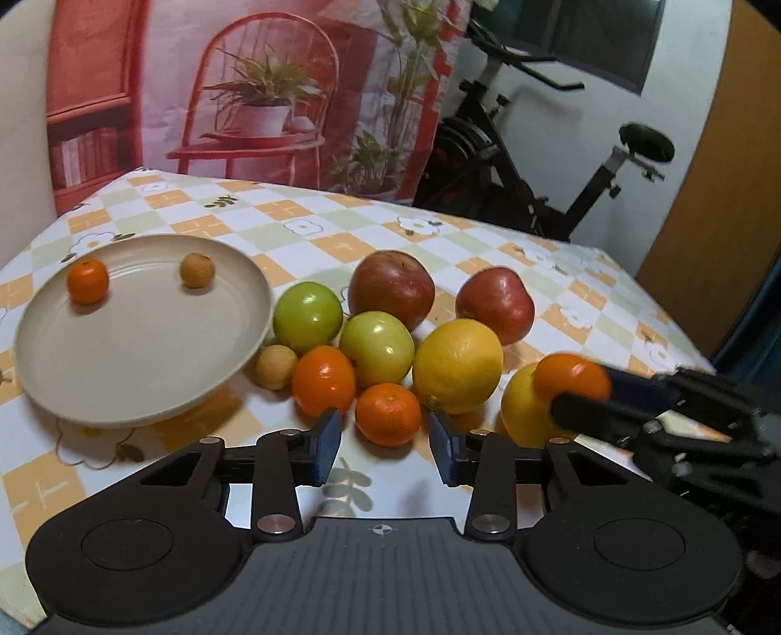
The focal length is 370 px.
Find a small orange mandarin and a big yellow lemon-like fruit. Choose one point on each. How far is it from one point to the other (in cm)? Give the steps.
Small orange mandarin: at (88, 281), depth ~ 20.4 cm
Big yellow lemon-like fruit: at (458, 365), depth ~ 20.5 cm
Gap in the image plane ~ 26.7 cm
Depth gap = 20.5 - 20.4 = 0.1 cm
Total distance = sqrt(gap in the image plane**2 + depth gap**2) = sqrt(26.7**2 + 0.1**2) = 26.7 cm
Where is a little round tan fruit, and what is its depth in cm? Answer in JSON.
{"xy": [196, 270], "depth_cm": 24.9}
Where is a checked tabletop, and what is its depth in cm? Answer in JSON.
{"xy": [342, 234], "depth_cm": 39.7}
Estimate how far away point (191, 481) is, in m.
0.071
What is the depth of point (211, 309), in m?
0.248
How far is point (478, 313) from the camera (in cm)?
26.6
